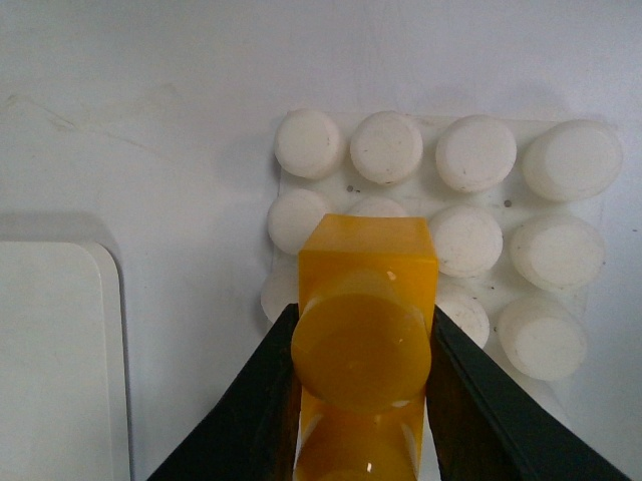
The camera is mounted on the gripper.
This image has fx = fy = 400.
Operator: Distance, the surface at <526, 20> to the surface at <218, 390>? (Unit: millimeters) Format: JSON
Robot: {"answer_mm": 211}
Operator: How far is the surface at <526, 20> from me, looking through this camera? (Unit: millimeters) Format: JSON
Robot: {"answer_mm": 151}
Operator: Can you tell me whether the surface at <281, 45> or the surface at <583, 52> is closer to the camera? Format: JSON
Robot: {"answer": "surface at <583, 52>"}
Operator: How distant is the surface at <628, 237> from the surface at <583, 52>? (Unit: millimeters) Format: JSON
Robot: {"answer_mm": 71}
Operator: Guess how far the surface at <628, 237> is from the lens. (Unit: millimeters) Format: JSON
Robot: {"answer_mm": 147}
